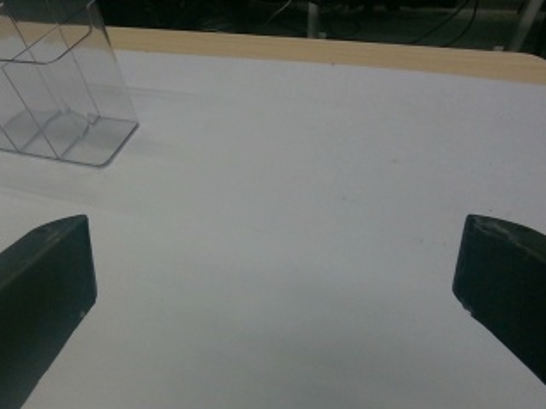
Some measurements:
Q1. Which is further into the scene, pixel [169, 280] or pixel [231, 385]? Answer in a sentence.
A1. The more distant is pixel [169, 280].

Q2. Answer this for the image: pixel [488, 259] closer to the camera than pixel [176, 205]?
A2. yes

Q3. Estimate depth: pixel [248, 271]. (Unit: centimeters) Tell me briefly.
A3. Depth: 20.9 cm.

Q4. What's the depth of pixel [244, 246] in this frame? (Unit: centimeters) Answer in a sentence.
A4. The camera is 22.1 cm from pixel [244, 246].

Q5. What's the distance from my viewpoint to pixel [236, 207]? (Unit: centimeters) Answer in a sentence.
A5. The depth is 24.2 cm.

Q6. Tell me the distance between pixel [176, 205] and pixel [244, 246]. (Unit: centimeters) Tell me briefly.
A6. About 5.8 cm.

